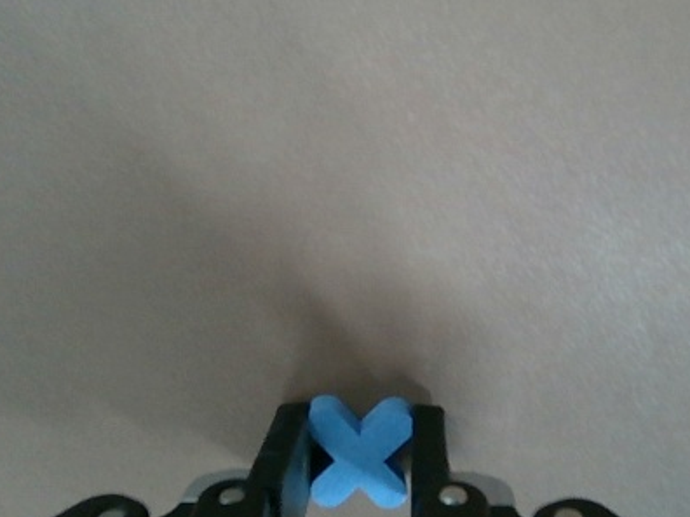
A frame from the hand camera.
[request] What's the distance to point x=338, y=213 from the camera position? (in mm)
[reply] 148
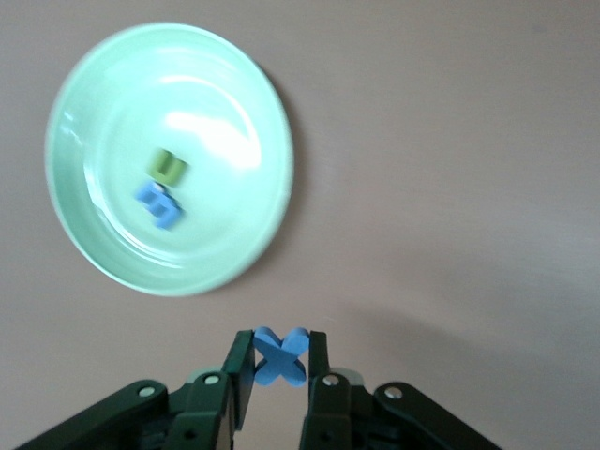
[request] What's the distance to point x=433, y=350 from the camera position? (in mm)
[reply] 265
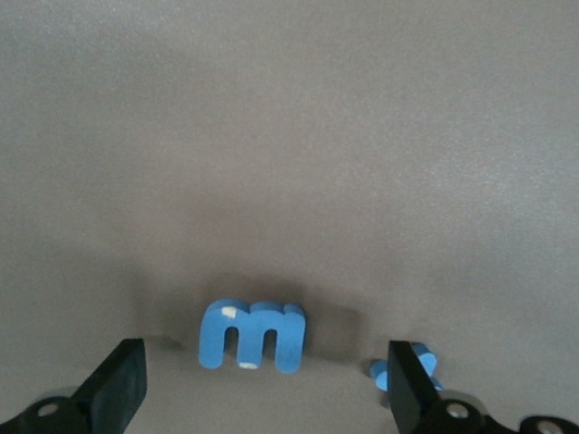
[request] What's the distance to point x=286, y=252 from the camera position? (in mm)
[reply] 151
